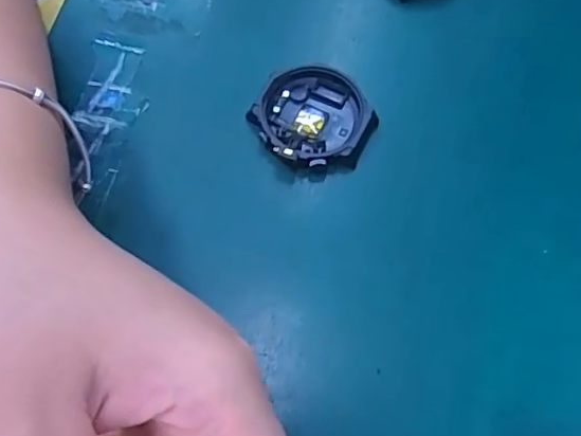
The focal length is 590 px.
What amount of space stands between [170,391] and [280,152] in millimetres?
140

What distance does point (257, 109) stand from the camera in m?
0.265

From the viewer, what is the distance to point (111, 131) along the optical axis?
0.273m

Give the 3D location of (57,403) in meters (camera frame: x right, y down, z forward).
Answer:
(-0.052, 0.041, 0.129)

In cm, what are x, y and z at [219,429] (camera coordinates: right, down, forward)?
(-1.7, 5.0, 14.1)

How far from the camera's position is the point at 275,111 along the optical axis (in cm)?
27.4

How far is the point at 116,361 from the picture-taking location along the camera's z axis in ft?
0.451

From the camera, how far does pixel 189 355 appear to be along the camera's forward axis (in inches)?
5.58

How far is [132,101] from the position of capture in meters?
0.278

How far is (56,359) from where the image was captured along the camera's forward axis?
5.25 inches

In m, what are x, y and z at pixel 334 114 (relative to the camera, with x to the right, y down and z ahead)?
(0.020, -0.049, 0.276)

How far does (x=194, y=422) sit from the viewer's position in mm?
141

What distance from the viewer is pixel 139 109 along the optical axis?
276 mm
